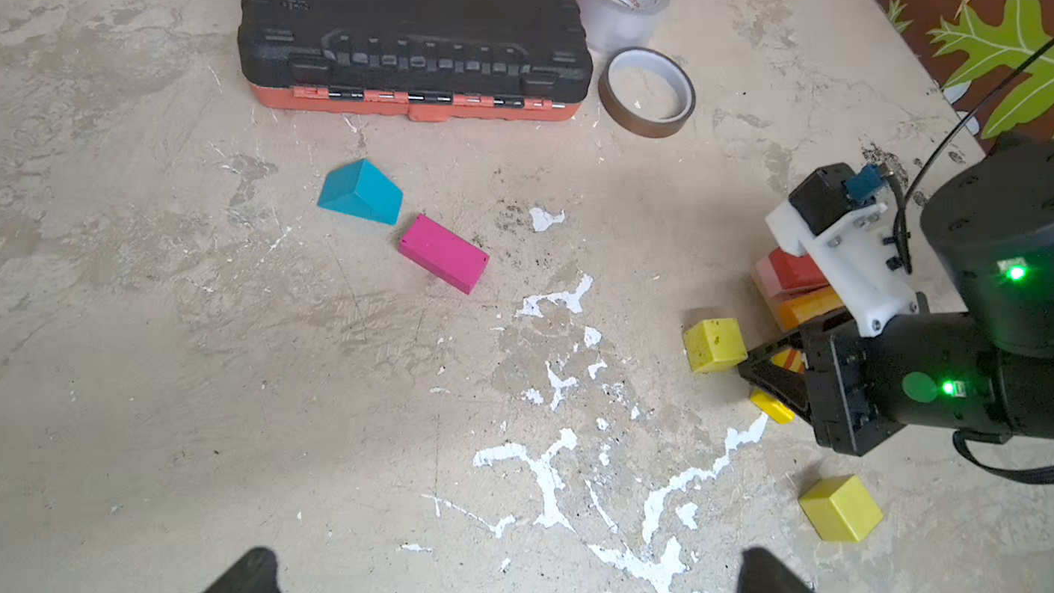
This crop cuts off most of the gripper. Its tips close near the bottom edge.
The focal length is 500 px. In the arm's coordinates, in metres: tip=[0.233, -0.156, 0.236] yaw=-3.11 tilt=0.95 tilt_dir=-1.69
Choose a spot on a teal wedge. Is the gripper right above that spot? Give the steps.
Teal wedge: pixel (360, 194)
Spot straight below the gripper: (421, 576)
Offset right in the picture ~ -0.059 m
Offset up in the picture ~ 0.223 m
Picture right, in the arm's axes = (cos(yaw), sin(yaw)) = (cos(-3.11), sin(-3.11)) = (-1.000, -0.032)
Picture up, in the arm's axes = (-sin(yaw), cos(yaw)) = (0.032, -1.000)
Move = offset right * picture right + offset up * picture up = -0.059 * (-1.000, -0.032) + 0.223 * (0.032, -1.000) = (0.066, -0.221) m
Goal = tip + move = (0.233, -0.156) + (0.066, -0.221) = (0.299, -0.377) m
Distance to move = sqrt(0.066**2 + (-0.221)**2) = 0.231 m
Lined up (within 0.02 m)? 0.231 >= 0.02, so no
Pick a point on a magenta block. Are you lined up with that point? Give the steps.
Magenta block: pixel (442, 253)
Spot straight below the gripper: (421, 576)
Offset right in the picture ~ 0.001 m
Offset up in the picture ~ 0.191 m
Picture right, in the arm's axes = (cos(yaw), sin(yaw)) = (cos(-3.11), sin(-3.11)) = (-1.000, -0.032)
Picture up, in the arm's axes = (-sin(yaw), cos(yaw)) = (0.032, -1.000)
Move = offset right * picture right + offset up * picture up = 0.001 * (-1.000, -0.032) + 0.191 * (0.032, -1.000) = (0.005, -0.191) m
Goal = tip + move = (0.233, -0.156) + (0.005, -0.191) = (0.238, -0.347) m
Distance to move = sqrt(0.005**2 + (-0.191)**2) = 0.191 m
Lined up (within 0.02 m)? 0.191 >= 0.02, so no
